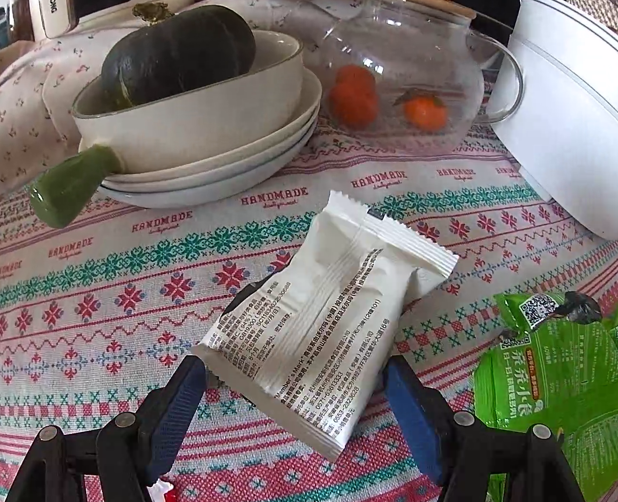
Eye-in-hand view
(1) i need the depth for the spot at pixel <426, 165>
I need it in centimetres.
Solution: 21.1 cm
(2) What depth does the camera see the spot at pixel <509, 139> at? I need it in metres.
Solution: 0.221 m
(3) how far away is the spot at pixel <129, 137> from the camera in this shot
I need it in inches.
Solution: 4.6 in
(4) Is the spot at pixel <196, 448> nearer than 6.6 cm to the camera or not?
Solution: no
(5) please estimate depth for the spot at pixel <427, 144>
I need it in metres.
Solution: 0.228 m
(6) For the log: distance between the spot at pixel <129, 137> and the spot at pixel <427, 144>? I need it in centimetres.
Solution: 21.6 cm
